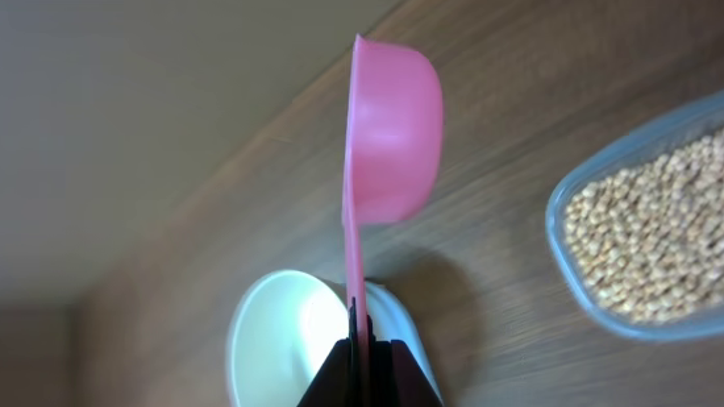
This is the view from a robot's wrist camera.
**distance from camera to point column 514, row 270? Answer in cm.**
36.5 cm.

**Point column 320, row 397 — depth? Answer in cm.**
6.7 cm.

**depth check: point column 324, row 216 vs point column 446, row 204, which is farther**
Point column 324, row 216.

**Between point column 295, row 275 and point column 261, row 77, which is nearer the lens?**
Point column 295, row 275.

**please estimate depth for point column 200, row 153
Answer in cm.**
62.6 cm.

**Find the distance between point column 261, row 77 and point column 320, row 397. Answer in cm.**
51.3 cm.

